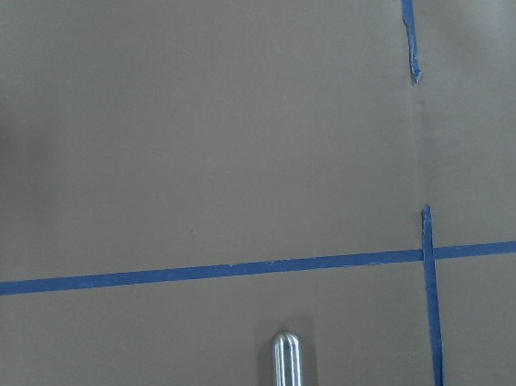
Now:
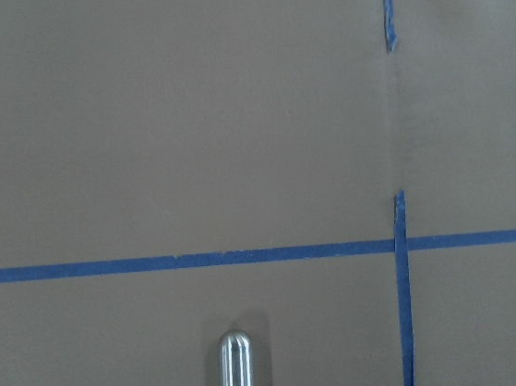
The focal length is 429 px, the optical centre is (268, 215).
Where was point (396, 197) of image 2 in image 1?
[423, 212]
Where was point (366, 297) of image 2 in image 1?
[399, 300]
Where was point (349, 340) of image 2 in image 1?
[384, 340]
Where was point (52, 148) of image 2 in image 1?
[124, 170]
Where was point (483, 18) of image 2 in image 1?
[493, 57]
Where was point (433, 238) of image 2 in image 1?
[456, 247]
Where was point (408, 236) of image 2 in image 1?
[434, 246]
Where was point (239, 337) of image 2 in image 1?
[289, 336]
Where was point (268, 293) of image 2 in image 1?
[312, 297]
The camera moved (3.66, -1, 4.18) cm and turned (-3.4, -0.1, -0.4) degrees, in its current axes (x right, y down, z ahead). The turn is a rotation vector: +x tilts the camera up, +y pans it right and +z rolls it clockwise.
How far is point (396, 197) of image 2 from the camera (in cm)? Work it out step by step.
Same point in image 1: (423, 212)
Lens distortion: small
Without the rotation = (423, 212) rotated by (3.4, 0.1, 0.4) degrees = (424, 188)
Shift in x = 424 - 396 = 28 px
Pixels from centre = 424 - 268 = 156 px
Depth = (focal length · move right - pixels from centre · move ahead) / shift = (429 · 3.66 - 156 · 4.18) / 28 = (1570.14 - 652.08) / 28 = 918.06 / 28 = 32.8 cm
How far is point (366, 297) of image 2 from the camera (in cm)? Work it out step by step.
Same point in image 1: (399, 300)
Lens distortion: small
Without the rotation = (399, 300) rotated by (3.4, 0.1, 0.4) degrees = (398, 275)
Shift in x = 398 - 366 = 32 px
Pixels from centre = 398 - 268 = 130 px
Depth = (focal length · move right - pixels from centre · move ahead) / shift = (429 · 3.66 - 130 · 4.18) / 32 = (1570.14 - 543.4) / 32 = 1026.74 / 32 = 32.1 cm
